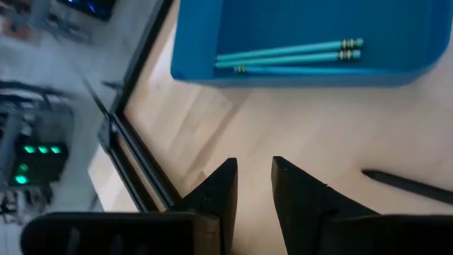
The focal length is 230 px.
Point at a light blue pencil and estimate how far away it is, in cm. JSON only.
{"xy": [350, 43], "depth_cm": 21.6}
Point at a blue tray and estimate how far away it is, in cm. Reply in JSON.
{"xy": [403, 27], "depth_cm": 19.9}
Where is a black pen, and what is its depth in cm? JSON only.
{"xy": [429, 191], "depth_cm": 17.4}
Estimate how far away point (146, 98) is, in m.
0.43
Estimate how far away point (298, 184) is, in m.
0.07
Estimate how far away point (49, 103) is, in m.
2.94
